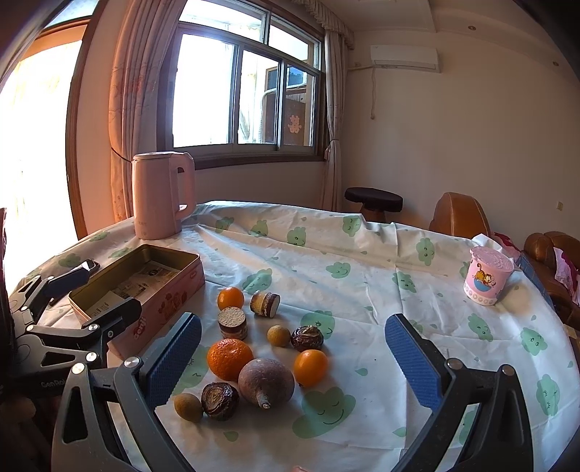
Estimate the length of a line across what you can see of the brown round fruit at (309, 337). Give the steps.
True span ~ 3.6 cm
Endpoints: (290, 340), (323, 336)
Span in the image = sqrt((323 - 290)**2 + (340 - 336)**2) = 33 px
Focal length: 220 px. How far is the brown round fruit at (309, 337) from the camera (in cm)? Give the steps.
Depth = focal length * true span / span in the image = 220 * 3.6 / 33 = 24.0 cm
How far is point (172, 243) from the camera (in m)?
0.466
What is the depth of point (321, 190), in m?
2.451
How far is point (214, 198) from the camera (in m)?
1.433
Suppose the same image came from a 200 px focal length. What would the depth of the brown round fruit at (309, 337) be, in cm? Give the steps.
Depth = focal length * true span / span in the image = 200 * 3.6 / 33 = 21.8 cm
